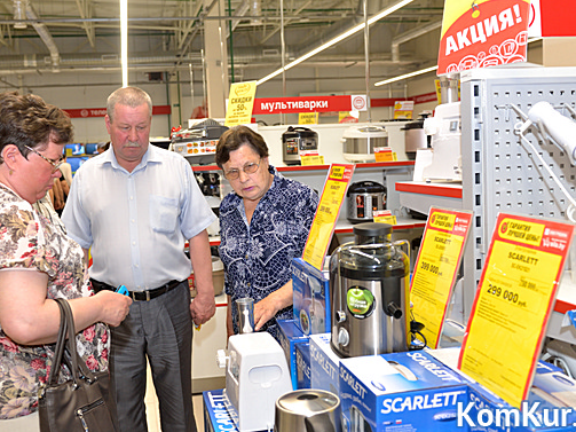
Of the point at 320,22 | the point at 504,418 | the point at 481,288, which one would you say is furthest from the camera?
the point at 320,22

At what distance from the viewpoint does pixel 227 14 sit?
1073 centimetres

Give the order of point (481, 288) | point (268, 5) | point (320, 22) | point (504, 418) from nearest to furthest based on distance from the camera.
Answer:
point (504, 418), point (481, 288), point (268, 5), point (320, 22)

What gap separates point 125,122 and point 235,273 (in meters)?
0.91

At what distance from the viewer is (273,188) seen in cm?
256

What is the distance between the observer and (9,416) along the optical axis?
1.61 metres

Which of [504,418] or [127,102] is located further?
[127,102]

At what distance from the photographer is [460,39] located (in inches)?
74.7

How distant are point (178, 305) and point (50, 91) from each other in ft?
67.0

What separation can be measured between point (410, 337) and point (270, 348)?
370 millimetres

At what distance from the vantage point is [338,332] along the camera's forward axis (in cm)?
140

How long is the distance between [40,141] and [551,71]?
145 centimetres

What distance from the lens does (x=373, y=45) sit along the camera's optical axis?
2136cm

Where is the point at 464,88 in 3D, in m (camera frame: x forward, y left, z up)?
(1.58, -0.47, 0.34)

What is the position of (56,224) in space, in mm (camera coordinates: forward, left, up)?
(1854, 772, -27)

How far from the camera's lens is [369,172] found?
5178mm

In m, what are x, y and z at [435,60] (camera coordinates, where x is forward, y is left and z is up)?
(18.88, -4.74, 5.03)

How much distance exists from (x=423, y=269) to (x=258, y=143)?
1.23 metres

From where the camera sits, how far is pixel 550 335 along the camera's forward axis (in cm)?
123

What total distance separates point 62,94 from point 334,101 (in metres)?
17.2

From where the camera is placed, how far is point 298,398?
1.17 meters

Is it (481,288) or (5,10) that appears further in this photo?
(5,10)

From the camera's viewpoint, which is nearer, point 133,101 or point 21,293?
point 21,293
